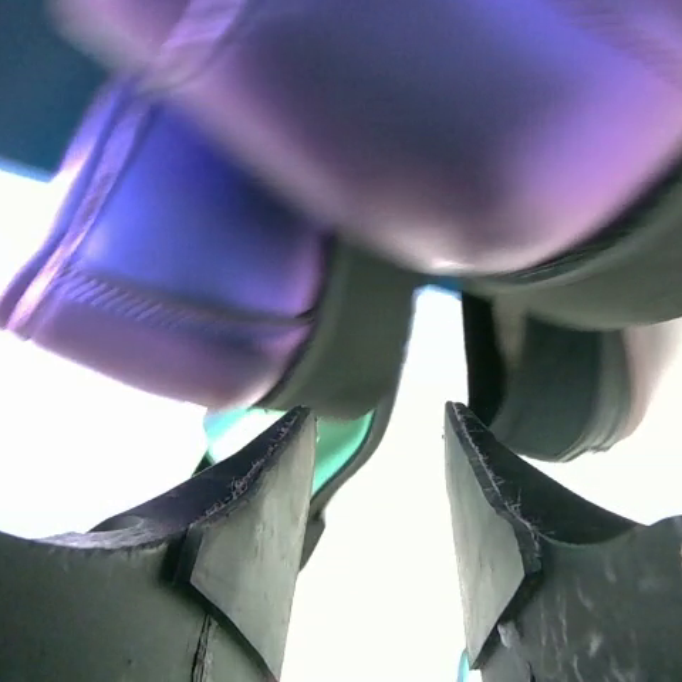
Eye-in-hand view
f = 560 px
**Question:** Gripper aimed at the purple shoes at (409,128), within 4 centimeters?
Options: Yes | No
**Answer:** No

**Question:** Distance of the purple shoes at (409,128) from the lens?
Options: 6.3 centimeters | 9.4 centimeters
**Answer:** 9.4 centimeters

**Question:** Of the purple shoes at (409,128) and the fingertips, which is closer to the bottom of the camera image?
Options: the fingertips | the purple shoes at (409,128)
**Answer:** the fingertips

